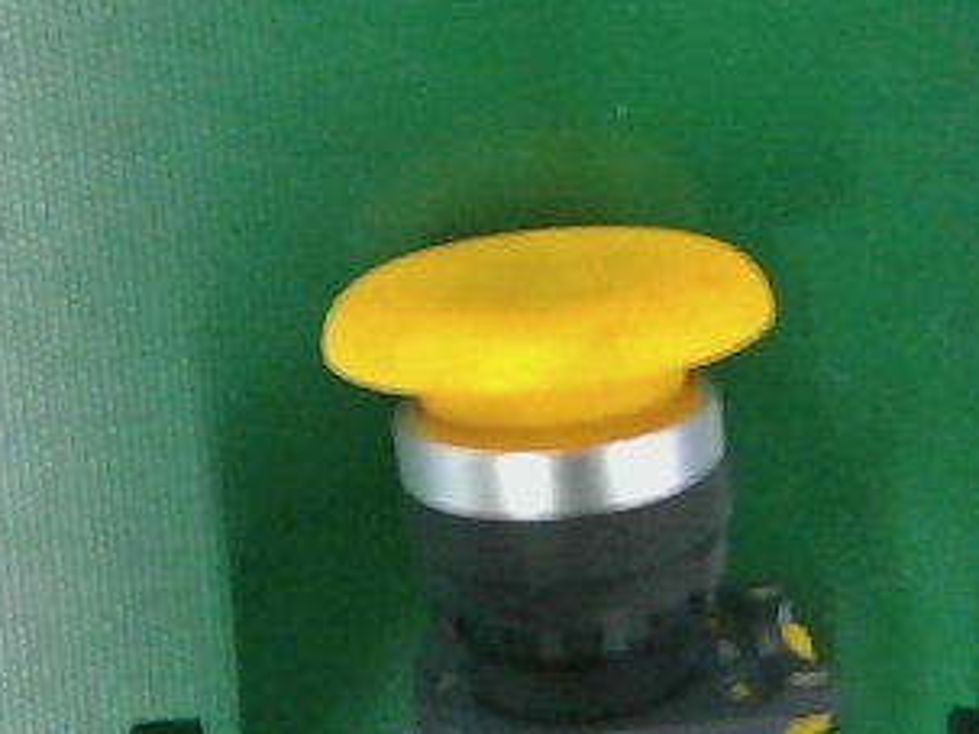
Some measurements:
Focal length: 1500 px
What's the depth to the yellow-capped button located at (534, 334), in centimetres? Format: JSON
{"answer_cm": 13.5}
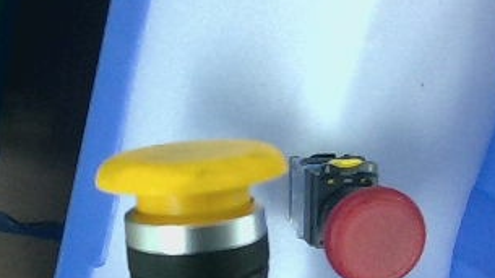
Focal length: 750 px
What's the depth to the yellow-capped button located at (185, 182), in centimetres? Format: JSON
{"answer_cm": 14.9}
